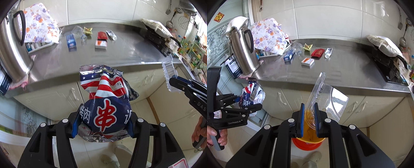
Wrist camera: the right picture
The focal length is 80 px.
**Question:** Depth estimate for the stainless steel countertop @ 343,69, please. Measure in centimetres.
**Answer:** About 34.7 centimetres.

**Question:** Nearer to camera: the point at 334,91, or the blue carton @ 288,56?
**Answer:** The point at 334,91.

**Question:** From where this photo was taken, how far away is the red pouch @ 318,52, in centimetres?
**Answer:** About 46.0 centimetres.

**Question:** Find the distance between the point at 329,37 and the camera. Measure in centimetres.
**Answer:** About 60.5 centimetres.

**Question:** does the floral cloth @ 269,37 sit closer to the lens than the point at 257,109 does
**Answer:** Nope.

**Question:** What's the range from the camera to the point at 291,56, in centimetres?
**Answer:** About 47.1 centimetres.

